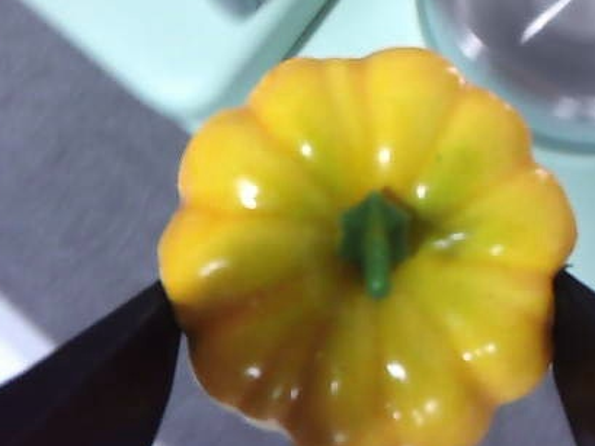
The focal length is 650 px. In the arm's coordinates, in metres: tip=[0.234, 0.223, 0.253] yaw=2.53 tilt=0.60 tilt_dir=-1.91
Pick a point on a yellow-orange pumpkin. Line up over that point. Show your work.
Yellow-orange pumpkin: at (367, 249)
Where the gripper would land: (365, 294)
Offset right in the image ≈ 0.004 m
Offset up in the image ≈ 0.008 m
Image right, in the arm's axes = (cos(yaw), sin(yaw)) = (cos(2.53), sin(2.53)) = (-0.819, 0.574)
Image up, in the arm's axes = (-sin(yaw), cos(yaw)) = (-0.574, -0.819)
Move = offset right × image right + offset up × image up = 0.004 × (-0.819, 0.574) + 0.008 × (-0.574, -0.819) = (-0.008, -0.004) m
Goal = tip + move = (0.234, 0.223) + (-0.008, -0.004) = (0.226, 0.219) m
Distance to move = √((-0.008)² + (-0.004)²) = 0.009 m
Lined up before moving (within 0.02 m)? 0.009 < 0.02, so yes
